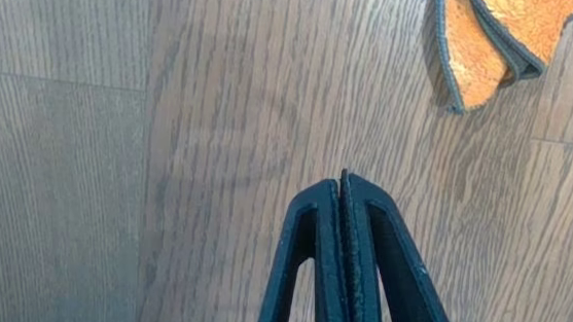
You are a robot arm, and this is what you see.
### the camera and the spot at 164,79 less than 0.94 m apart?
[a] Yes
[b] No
a

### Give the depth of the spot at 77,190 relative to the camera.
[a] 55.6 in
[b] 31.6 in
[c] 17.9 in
c

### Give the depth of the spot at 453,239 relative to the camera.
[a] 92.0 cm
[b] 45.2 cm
b

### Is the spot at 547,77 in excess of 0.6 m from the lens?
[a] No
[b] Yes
a

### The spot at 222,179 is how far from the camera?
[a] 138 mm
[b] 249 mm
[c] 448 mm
c

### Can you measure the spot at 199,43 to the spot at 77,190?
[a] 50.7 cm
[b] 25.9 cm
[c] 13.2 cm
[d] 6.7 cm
c

